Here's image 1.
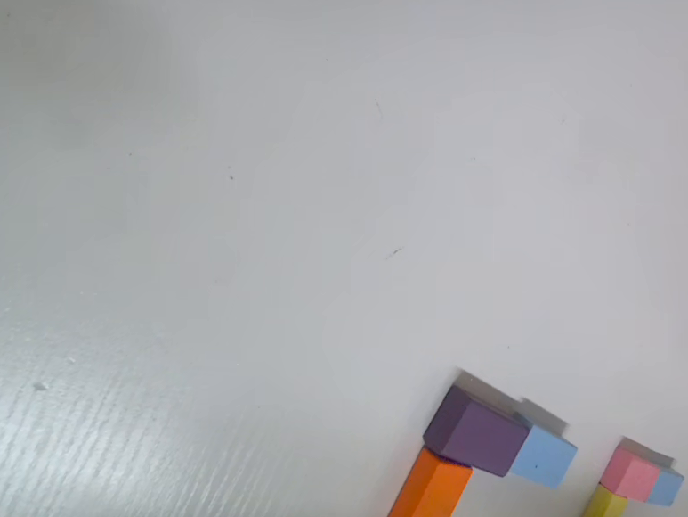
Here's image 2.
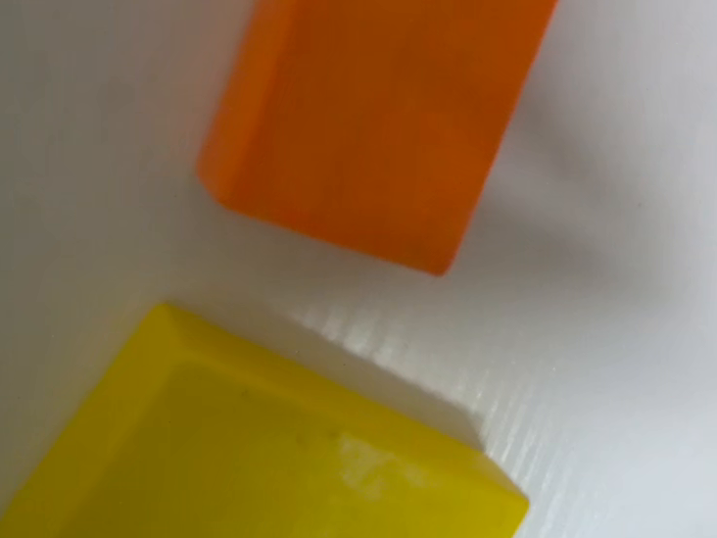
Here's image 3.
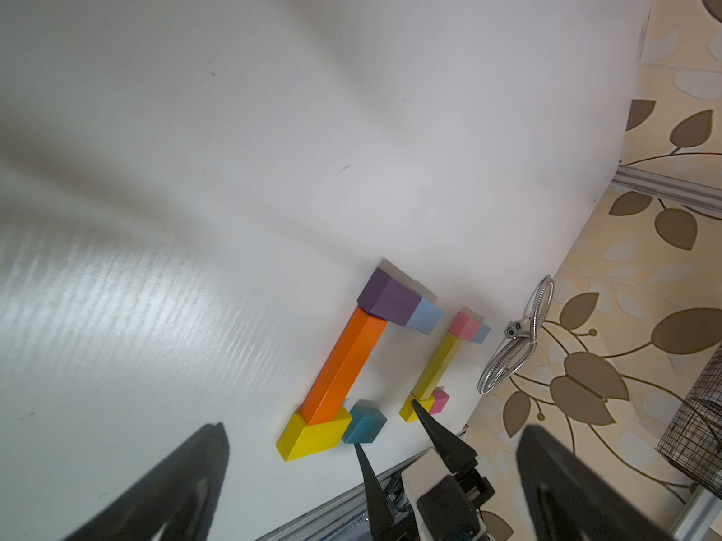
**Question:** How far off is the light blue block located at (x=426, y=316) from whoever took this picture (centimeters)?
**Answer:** 28.2 centimeters

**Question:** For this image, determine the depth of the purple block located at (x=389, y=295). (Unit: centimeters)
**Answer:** 22.2 centimeters

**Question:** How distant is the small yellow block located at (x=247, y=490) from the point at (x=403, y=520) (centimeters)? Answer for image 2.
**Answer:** 2.2 centimeters

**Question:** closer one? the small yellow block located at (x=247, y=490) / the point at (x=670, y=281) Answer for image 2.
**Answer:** the small yellow block located at (x=247, y=490)

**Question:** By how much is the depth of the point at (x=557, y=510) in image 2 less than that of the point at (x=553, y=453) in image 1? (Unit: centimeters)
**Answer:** 19.9 centimeters

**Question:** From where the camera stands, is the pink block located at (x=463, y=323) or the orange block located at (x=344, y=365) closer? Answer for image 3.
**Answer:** the orange block

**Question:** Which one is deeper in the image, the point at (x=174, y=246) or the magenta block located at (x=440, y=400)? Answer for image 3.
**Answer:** the magenta block located at (x=440, y=400)

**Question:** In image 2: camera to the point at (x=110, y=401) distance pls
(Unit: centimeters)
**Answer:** 8.3 centimeters

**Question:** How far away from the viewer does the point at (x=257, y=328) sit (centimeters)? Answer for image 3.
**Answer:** 17.2 centimeters

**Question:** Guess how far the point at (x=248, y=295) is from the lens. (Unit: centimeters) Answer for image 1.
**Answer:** 22.0 centimeters

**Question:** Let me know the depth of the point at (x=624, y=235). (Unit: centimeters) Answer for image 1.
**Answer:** 32.7 centimeters

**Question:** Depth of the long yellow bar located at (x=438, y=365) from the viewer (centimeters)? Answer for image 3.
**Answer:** 37.3 centimeters

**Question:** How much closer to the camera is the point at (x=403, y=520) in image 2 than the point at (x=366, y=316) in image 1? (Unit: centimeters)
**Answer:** 15.4 centimeters

